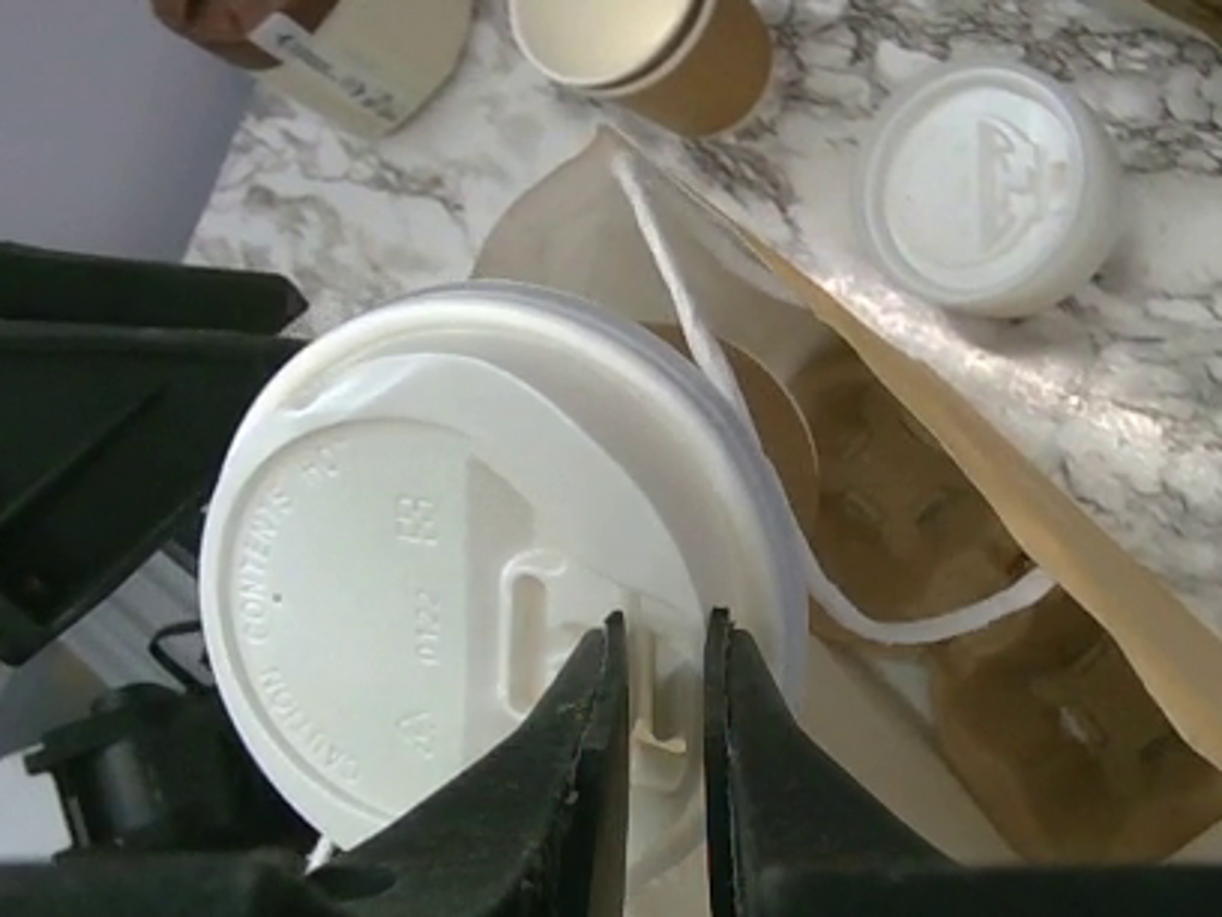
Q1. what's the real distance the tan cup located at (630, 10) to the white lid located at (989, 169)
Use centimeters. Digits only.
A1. 15.2

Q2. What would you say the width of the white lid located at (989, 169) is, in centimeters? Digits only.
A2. 9.7

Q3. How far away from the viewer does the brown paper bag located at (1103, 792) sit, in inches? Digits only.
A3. 16.9

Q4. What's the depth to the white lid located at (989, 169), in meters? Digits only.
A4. 0.445

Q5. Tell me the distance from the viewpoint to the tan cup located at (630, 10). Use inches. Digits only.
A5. 18.0

